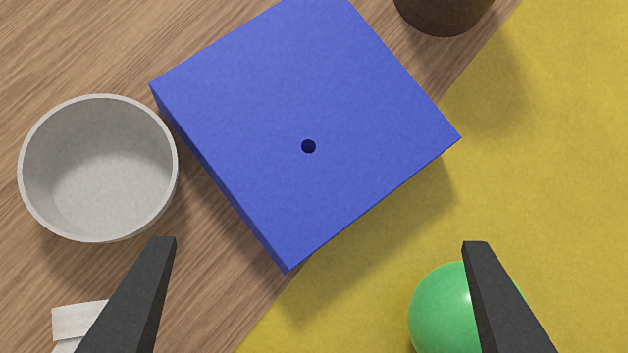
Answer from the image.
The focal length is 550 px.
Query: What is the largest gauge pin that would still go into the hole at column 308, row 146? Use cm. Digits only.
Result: 0.7
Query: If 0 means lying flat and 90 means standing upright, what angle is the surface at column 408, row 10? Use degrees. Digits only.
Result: 89
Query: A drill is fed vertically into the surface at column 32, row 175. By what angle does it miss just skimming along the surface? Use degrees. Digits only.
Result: 8
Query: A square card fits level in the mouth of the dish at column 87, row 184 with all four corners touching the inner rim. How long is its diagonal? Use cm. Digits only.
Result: 6.7
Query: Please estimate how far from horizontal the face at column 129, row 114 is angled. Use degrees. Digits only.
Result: 80
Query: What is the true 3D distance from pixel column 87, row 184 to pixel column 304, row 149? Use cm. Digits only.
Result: 11.1
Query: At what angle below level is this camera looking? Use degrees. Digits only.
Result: 74
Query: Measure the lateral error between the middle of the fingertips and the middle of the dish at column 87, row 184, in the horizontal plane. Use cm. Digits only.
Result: 10.1
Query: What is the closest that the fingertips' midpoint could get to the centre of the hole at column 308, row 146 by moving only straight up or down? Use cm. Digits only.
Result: 6.2
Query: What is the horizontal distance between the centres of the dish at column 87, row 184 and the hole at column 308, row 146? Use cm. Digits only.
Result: 9.8
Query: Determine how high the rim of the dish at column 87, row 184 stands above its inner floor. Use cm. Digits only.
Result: 2.6
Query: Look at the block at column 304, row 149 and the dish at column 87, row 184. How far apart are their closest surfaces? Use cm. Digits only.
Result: 0.5
